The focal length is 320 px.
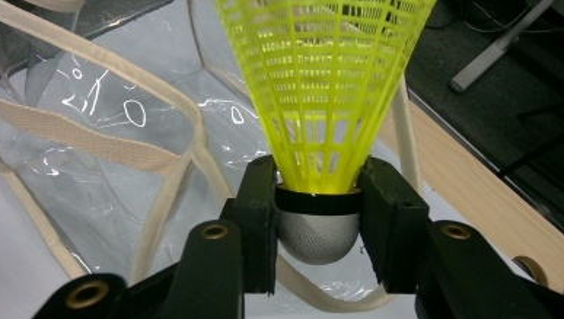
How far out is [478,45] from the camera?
136.3cm

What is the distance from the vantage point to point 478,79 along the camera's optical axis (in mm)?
1282

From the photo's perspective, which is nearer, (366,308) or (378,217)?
(378,217)

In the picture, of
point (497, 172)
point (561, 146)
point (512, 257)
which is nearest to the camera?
point (512, 257)

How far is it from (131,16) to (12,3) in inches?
9.56

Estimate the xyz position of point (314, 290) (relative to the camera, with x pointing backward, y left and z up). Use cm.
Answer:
(-9.5, -1.0, -4.0)

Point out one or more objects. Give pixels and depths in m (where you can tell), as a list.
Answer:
- open bag (92, 142): 0.183 m
- yellow mesh skirt (321, 76)

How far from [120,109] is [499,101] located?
4.580 ft

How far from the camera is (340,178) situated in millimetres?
90

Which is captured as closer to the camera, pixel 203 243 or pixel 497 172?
pixel 203 243

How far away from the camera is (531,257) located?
357mm

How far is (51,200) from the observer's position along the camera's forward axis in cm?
29.7

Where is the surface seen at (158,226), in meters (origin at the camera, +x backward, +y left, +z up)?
(-0.173, 0.067, -0.036)

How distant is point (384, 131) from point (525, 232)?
20.8cm

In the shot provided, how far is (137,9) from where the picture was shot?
40.2cm

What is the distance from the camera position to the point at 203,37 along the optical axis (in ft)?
1.282

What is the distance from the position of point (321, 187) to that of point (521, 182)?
1.314 meters

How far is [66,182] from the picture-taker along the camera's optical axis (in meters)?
0.305
